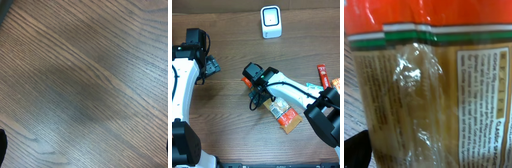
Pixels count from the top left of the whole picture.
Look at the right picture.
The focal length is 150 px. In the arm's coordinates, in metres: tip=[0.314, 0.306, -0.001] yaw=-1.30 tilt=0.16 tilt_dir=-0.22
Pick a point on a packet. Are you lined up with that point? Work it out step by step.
Packet: pixel (439, 93)
Going straight down, the gripper lands at: (440, 133)
Offset right in the image ≈ -0.003 m
Offset up in the image ≈ 0.039 m
Image right, in the arm's axes = (cos(yaw), sin(yaw)) = (cos(-1.30), sin(-1.30)) = (0.267, -0.964)
Image up, in the arm's axes = (-sin(yaw), cos(yaw)) = (0.964, 0.267)
Move = offset right × image right + offset up × image up = -0.003 × (0.267, -0.964) + 0.039 × (0.964, 0.267) = (0.037, 0.013) m
New position = tip + move = (0.314, 0.306) + (0.037, 0.013) = (0.351, 0.319) m
Distance to move = √(0.037² + 0.013²) = 0.039 m
Lined up (within 0.02 m)? 0.039 ≥ 0.02, so no
